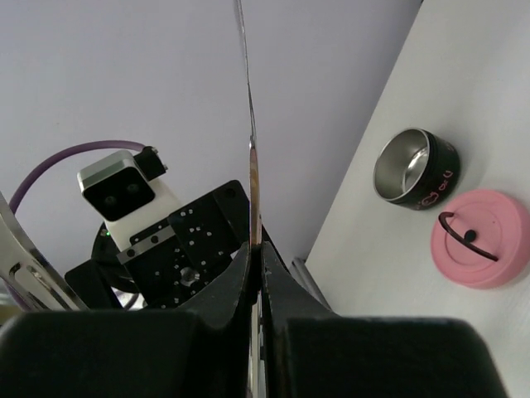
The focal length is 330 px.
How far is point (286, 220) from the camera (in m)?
0.872
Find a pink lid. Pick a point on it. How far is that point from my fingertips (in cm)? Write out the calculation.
Where the fingertips would meet: pixel (256, 246), depth ≈ 14.9 cm
Pink lid: pixel (486, 223), depth ≈ 38.3 cm
Forward = object depth - fingertip depth = 38.3 - 14.9 = 23.4 cm
Right of the fingertips ≈ 26.8 cm
Down from the fingertips ≈ 0.6 cm
Total distance = √(forward² + right² + down²) = √(23.4² + 26.8² + 0.6²) = 35.6 cm
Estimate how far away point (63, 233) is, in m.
0.772
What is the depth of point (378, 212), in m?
0.612
